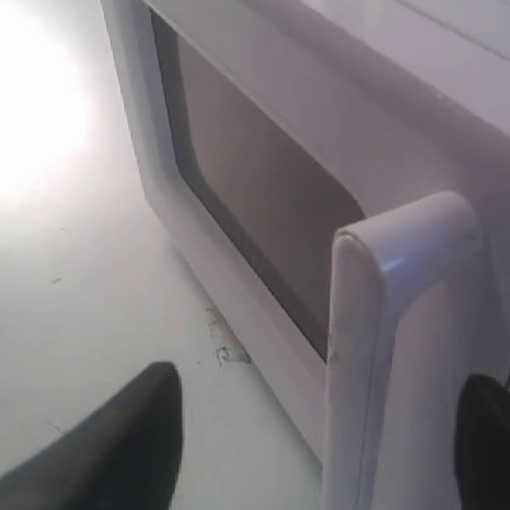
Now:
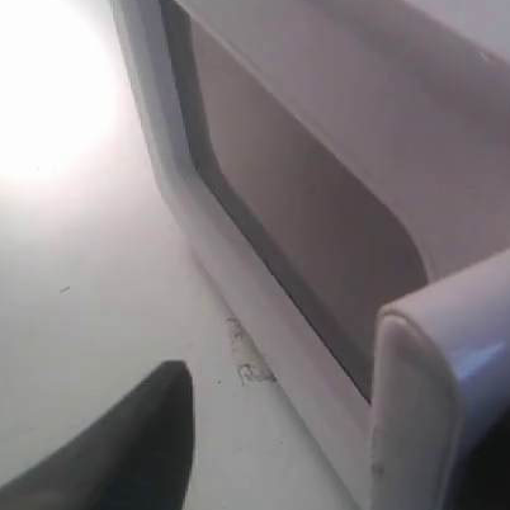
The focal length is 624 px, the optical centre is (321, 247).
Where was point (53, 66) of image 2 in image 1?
[58, 92]
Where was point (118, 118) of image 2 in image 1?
[119, 140]
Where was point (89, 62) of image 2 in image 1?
[92, 90]
